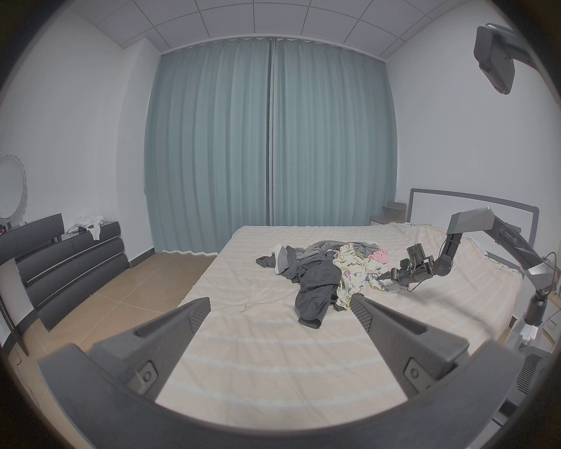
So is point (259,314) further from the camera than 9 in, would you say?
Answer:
yes
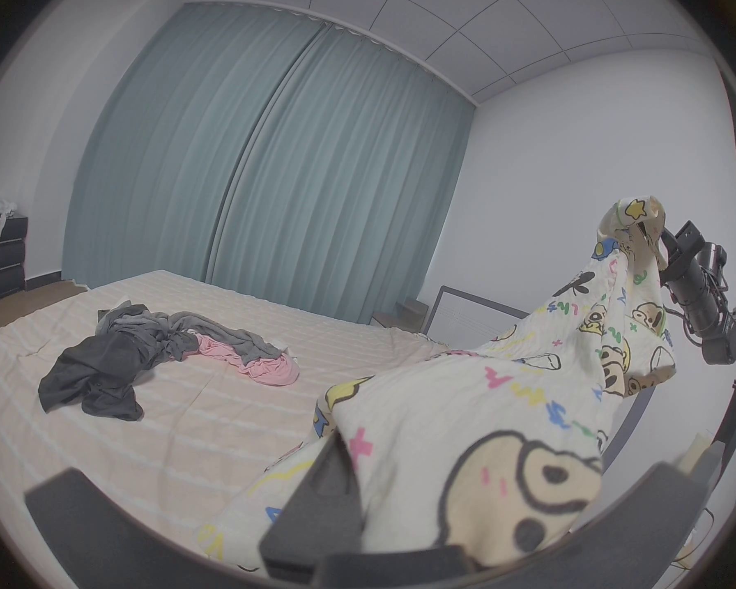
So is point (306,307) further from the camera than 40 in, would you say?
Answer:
yes
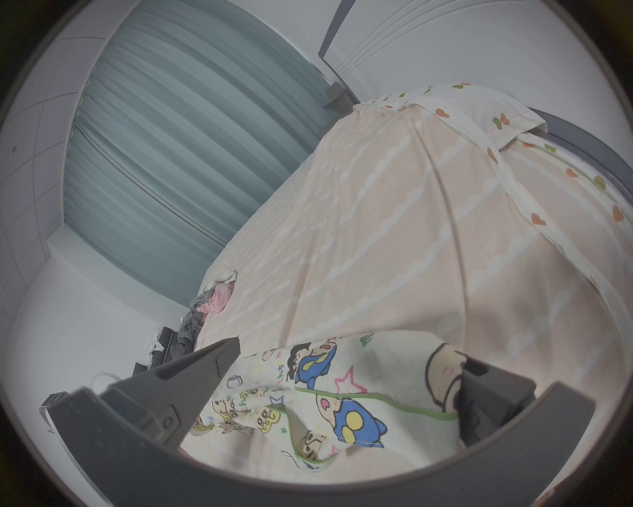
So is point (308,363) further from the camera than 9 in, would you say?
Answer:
no
